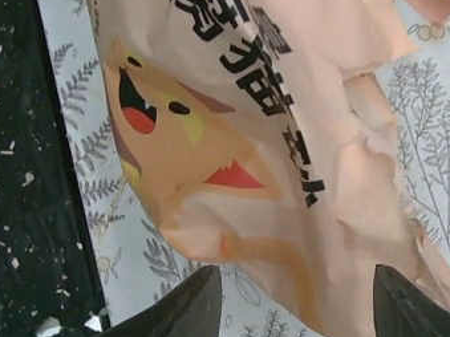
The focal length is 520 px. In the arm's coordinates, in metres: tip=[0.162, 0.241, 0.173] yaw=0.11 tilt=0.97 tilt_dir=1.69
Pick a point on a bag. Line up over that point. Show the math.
Bag: at (246, 21)
Where the gripper would land: (299, 273)
Gap right in the image: about -0.017 m
Gap up in the image: about 0.078 m
Image right, in the arm's axes = (cos(yaw), sin(yaw)) = (cos(0.11), sin(0.11)) = (0.994, 0.110)
Image up, in the arm's axes = (-sin(yaw), cos(yaw)) = (-0.110, 0.994)
Move = gap right * image right + gap up * image up = -0.017 * (0.994, 0.110) + 0.078 * (-0.110, 0.994) = (-0.025, 0.076) m
New position = tip + move = (0.162, 0.241) + (-0.025, 0.076) = (0.137, 0.317) m
Distance to move = sqrt((-0.025)^2 + 0.076^2) = 0.080 m
Already lined up (within 0.02 m)? 0.080 >= 0.02, so no
